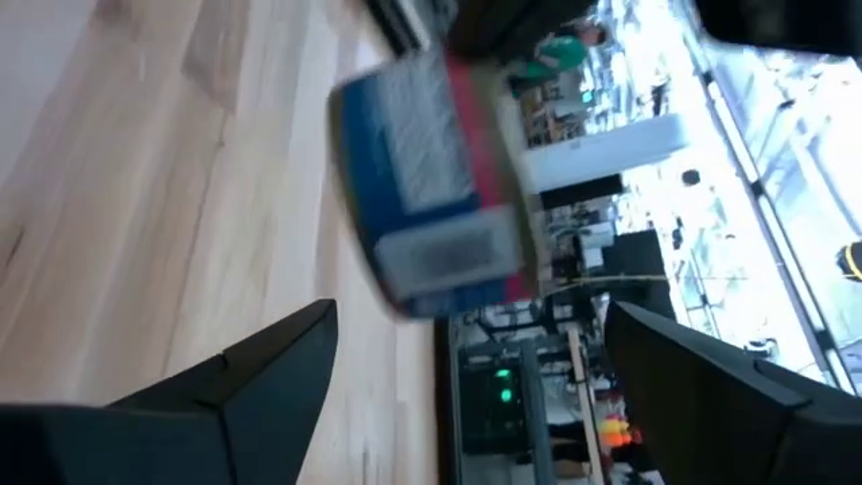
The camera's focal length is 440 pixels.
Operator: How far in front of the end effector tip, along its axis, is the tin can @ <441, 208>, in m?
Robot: Close to 0.006 meters.
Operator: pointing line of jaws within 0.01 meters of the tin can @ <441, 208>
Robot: no
